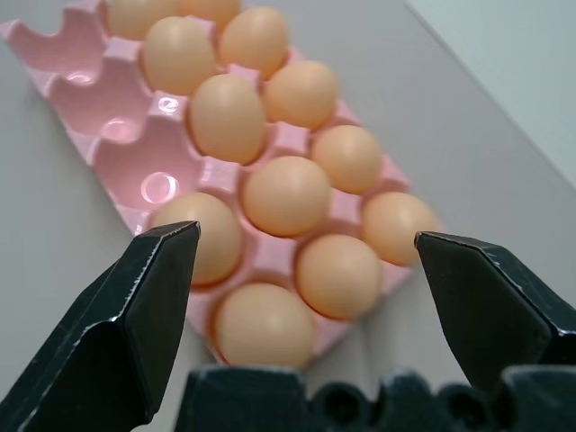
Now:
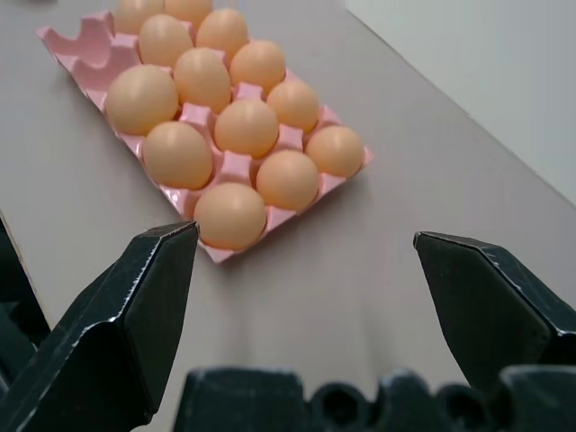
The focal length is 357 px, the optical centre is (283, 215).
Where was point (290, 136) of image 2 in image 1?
[343, 207]
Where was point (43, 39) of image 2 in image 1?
[9, 39]
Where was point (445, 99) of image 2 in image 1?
[513, 133]
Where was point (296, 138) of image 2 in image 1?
[351, 210]
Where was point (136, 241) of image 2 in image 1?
on the gripper
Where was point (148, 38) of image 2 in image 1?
[157, 50]
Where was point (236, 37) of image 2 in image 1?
[273, 51]
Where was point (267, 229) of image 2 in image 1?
[313, 351]
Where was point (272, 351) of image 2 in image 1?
out of view
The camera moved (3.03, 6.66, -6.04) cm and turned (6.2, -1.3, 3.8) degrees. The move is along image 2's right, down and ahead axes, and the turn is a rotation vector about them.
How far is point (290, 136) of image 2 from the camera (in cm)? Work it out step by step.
Same point in image 1: (343, 207)
Lens distortion: small
Without the rotation = (343, 207) rotated by (-6.2, 1.3, -3.8) degrees = (352, 241)
Parallax in y = 241 − 136 = 105 px
Pixels from centre = 241 − 215 = 26 px
Depth = (focal length × move down − pixels from centre × move ahead) / parallax = (357 × 6.66 − 26 × (-6.04)) / 105 = (2377.62 − (-157.04)) / 105 = 2534.66 / 105 = 24.1 cm
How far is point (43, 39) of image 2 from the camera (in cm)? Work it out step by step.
Same point in image 1: (9, 39)
Lens distortion: small
Without the rotation = (9, 39) rotated by (-6.2, 1.3, -3.8) degrees = (24, 104)
Parallax in y = 104 − 39 = 65 px
Pixels from centre = 104 − 215 = -111 px
Depth = (focal length × move down − pixels from centre × move ahead) / parallax = (357 × 6.66 − (-111) × (-6.04)) / 65 = (2377.62 − 670.44) / 65 = 1707.18 / 65 = 26.3 cm
